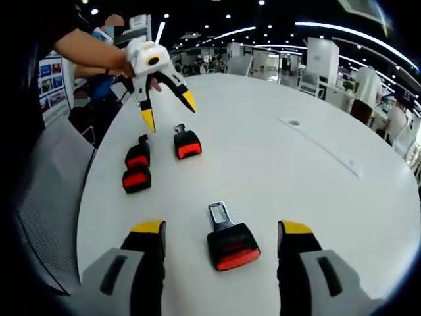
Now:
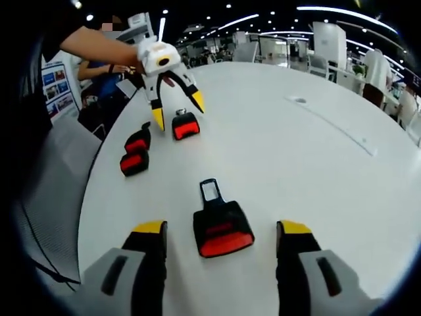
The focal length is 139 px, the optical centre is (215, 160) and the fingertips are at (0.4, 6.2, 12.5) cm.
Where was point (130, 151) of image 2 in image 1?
[131, 167]
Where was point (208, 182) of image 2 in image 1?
[216, 205]
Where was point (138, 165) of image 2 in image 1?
[142, 184]
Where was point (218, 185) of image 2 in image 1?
[225, 208]
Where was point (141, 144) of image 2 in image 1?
[143, 161]
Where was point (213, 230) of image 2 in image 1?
[225, 249]
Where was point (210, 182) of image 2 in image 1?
[218, 205]
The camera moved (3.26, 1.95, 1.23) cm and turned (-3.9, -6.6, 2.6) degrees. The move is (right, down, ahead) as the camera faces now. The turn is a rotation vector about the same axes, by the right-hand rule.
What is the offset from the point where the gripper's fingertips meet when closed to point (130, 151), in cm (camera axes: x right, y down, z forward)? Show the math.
Match in image 1: (131, 167)
Lens distortion: noticeable, but triangulation still works here
Without the rotation = (131, 167) rotated by (3.9, 6.6, -2.6) degrees = (152, 161)
Shift in x = 152 − 130 = 22 px
Pixels from centre = 152 − 215 = -63 px
Depth = (focal length × move right − pixels from centre × move ahead) ÷ shift = (139 × 3.26 − (-63) × 1.23) ÷ 22 = (453.14 − (-77.49)) ÷ 22 = 530.63 ÷ 22 = 24.1 cm
Right of the camera ≈ -17.1 cm
Down from the camera ≈ -2.0 cm
Offset = (right, down, depth) − fingertips = (-17.1, -2.0, 24.1) − (0.4, 6.2, 12.5) = (-17.5, -8.2, 11.6) cm
Is that point where the fingertips would close? no
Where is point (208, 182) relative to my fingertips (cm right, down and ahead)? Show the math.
Match in image 1: (216, 205)
Lens distortion: small
Without the rotation = (216, 205) rotated by (3.9, 6.6, -2.6) degrees = (234, 195)
Shift in x = 234 − 208 = 26 px
Pixels from centre = 234 − 215 = 19 px
Depth = (focal length × move right − pixels from centre × move ahead) ÷ shift = (139 × 3.26 − 19 × 1.23) ÷ 26 = (453.14 − 23.37) ÷ 26 = 429.77 ÷ 26 = 16.5 cm
Right of the camera = (x − centre x) × depth ÷ focal length = (208 − 215) × 16.5 ÷ 139 = -0.8 cm
Down from the camera = (y − centre y) × depth ÷ focal length = (182 − 160) × 16.5 ÷ 139 = 2.6 cm
Offset = (right, down, depth) − fingertips = (-0.8, 2.6, 16.5) − (0.4, 6.2, 12.5) = (-1.2, -3.6, 4.0) cm
Is that point where the fingertips would close? no
